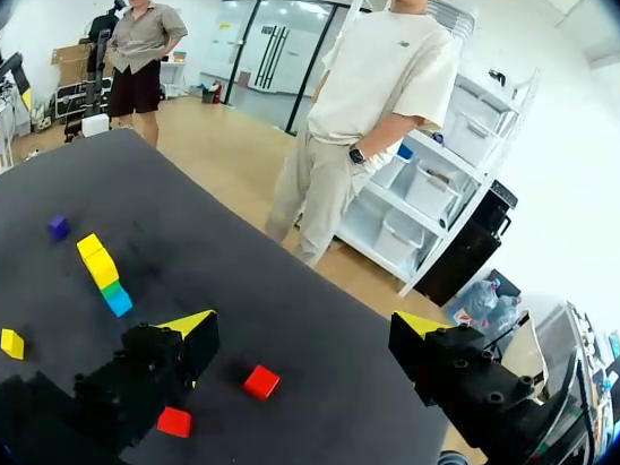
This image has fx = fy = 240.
Between the spot at pixel (479, 341) and the red cubes at (261, 382), the object deeper in the scene is the red cubes at (261, 382).
Out of the spot at pixel (418, 108) and the spot at pixel (393, 226), closest to the camera is the spot at pixel (418, 108).
In camera coordinates, the spot at pixel (451, 189) has a depth of one hundred sixteen centimetres.
When the spot at pixel (212, 283) and the spot at pixel (459, 266) are compared by distance to the camera, the closer is the spot at pixel (212, 283).
From the viewpoint of this photo, the spot at pixel (171, 251) is thirty-five centimetres away.
